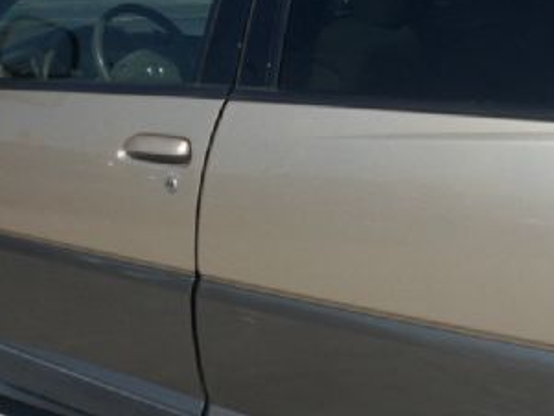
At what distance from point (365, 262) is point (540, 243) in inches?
15.1

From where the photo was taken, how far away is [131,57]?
2.70m

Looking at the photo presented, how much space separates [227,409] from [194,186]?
559mm

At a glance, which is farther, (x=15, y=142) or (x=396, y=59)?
(x=15, y=142)

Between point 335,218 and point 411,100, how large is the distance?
29 cm

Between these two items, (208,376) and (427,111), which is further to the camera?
(208,376)

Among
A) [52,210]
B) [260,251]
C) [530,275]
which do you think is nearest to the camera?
[530,275]

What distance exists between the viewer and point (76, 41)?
2757 mm

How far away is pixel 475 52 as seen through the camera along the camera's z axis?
196 cm

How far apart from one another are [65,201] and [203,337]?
0.53 metres

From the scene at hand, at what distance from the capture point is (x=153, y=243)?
7.64 feet

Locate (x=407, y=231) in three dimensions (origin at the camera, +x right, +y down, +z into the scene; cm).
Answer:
(26, 5, 192)

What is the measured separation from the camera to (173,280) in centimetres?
232

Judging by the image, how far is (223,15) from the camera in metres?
2.33

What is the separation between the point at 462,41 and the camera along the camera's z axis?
199cm

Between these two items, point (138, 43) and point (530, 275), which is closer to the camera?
point (530, 275)

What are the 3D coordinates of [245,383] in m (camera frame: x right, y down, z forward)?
(-0.07, 0.42, 2.28)

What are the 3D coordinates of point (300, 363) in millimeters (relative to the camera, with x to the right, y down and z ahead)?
(54, 350, 2164)

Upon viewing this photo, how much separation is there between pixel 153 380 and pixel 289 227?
67cm

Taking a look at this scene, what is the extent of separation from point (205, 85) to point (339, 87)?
355 mm

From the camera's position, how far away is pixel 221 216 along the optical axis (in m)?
2.19

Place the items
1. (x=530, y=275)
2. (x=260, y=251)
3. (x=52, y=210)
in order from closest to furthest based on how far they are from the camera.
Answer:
(x=530, y=275) → (x=260, y=251) → (x=52, y=210)

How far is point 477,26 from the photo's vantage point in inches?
78.1
